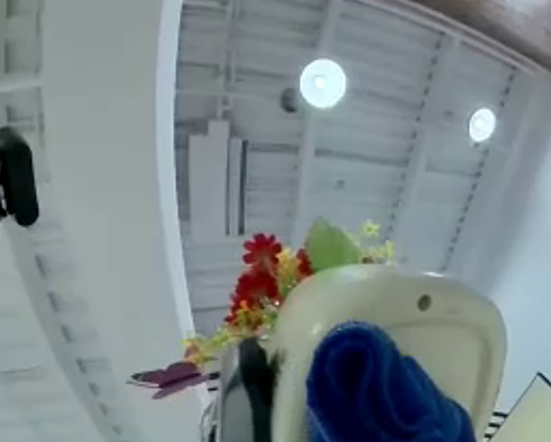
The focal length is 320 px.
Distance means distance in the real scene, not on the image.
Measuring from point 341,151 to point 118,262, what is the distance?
4.366 meters

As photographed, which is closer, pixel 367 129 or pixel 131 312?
pixel 131 312

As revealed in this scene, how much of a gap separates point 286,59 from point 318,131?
115.6 centimetres

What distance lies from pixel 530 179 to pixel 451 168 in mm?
1538

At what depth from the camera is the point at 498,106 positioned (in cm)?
525.2

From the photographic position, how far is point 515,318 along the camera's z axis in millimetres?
4712

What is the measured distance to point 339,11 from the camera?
4198 mm

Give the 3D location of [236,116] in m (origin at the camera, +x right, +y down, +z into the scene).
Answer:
(-0.559, -1.417, 4.710)

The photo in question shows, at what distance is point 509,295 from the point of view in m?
4.942

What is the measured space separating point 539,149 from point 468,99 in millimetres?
1574

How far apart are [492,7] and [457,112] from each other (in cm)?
256.3

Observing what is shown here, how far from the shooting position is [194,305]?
5.831 m

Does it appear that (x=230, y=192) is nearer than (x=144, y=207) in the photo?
No

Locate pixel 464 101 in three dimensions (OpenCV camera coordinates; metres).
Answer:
(3.154, -2.303, 5.137)

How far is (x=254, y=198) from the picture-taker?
208.69 inches

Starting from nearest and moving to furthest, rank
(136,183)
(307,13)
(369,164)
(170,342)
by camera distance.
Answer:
(136,183) < (170,342) < (307,13) < (369,164)

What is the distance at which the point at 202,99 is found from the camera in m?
4.553

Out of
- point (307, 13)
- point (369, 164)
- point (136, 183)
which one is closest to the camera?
point (136, 183)

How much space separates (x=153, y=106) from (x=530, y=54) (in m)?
5.474

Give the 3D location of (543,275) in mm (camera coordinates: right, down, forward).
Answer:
(4544, 769, 4253)

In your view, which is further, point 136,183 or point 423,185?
point 423,185

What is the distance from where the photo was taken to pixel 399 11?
13.343 ft

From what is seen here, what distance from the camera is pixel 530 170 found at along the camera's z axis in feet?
15.445
